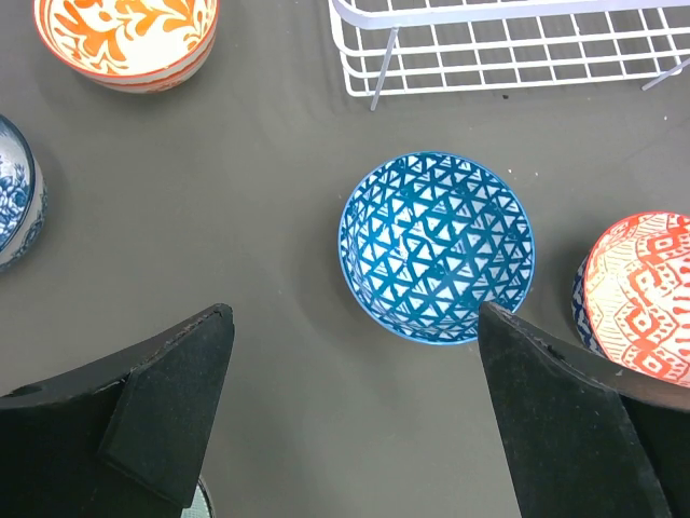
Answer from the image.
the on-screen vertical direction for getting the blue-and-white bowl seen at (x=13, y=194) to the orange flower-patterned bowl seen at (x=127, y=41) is up
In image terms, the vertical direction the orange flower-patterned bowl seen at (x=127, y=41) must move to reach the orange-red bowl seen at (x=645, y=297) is down.
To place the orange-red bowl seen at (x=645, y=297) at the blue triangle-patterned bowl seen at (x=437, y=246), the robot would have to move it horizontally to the left in the image.
